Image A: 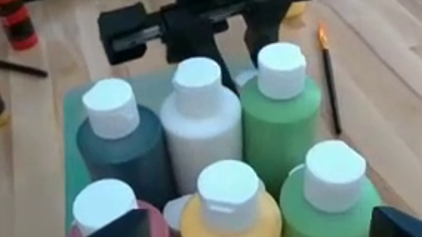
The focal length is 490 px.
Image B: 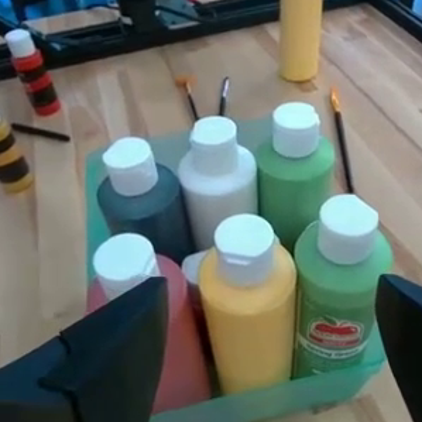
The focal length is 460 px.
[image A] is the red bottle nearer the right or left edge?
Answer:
left
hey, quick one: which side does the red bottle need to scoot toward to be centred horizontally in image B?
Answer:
right
